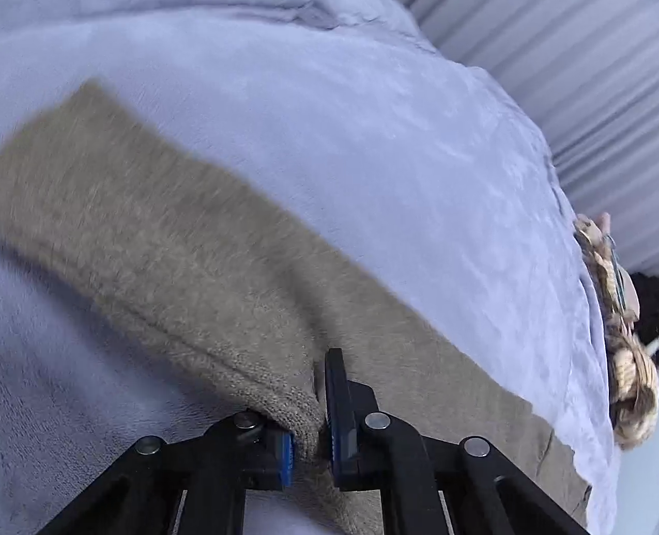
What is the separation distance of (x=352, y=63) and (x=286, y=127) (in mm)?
171

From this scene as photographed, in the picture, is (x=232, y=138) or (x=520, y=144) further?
(x=520, y=144)

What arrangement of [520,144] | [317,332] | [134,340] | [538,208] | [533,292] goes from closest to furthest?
[134,340], [317,332], [533,292], [538,208], [520,144]

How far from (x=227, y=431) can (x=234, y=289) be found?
0.06m

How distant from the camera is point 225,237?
0.406 feet

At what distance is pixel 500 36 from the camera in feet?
3.74

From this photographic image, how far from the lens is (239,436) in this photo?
2.64 inches

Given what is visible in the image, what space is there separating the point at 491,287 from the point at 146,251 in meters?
0.26

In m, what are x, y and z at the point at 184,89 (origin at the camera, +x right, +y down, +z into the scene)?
(-0.077, -0.097, 0.140)

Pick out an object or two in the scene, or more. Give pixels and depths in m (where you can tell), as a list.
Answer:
- grey quilted cover (569, 52)
- sleeve (145, 212): 0.105 m
- patterned beige cloth (630, 373)

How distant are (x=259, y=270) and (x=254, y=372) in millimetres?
47

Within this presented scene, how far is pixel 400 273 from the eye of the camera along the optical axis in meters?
0.19

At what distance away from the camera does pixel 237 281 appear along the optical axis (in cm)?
11.8

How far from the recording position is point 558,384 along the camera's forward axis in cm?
31.9

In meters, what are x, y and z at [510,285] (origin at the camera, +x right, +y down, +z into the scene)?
(0.186, 0.018, 0.290)

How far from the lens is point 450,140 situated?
1.135 ft

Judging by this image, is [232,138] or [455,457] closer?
[455,457]

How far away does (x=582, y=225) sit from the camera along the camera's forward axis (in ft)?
2.92
